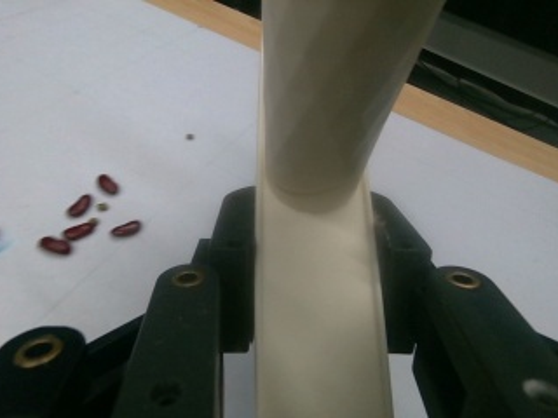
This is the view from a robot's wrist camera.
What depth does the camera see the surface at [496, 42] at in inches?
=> 53.3 in
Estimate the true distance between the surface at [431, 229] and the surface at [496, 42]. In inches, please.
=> 56.2 in
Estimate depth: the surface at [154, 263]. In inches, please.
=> 7.8 in
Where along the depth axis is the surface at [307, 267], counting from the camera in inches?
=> 3.4 in
